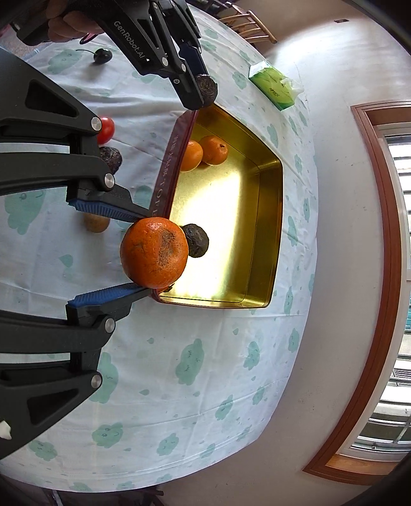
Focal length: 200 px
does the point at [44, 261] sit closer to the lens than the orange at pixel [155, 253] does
Nope

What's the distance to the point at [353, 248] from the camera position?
Relative to the camera, the point at [353, 248] sits at a depth of 19.0 inches.

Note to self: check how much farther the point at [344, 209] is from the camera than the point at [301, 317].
Measured from the camera, the point at [344, 209] sits behind the point at [301, 317] by 3.9 inches.

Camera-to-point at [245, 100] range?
In this image, the depth of the point at [245, 100] is roughly 12.1 inches.

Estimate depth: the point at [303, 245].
The point at [303, 245] lies at roughly 16.7 inches from the camera.

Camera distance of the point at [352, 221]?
The point at [352, 221] is at a depth of 19.7 inches.

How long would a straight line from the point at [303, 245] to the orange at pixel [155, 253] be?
Between the point at [303, 245] and the orange at pixel [155, 253], the distance is 16.9 inches.

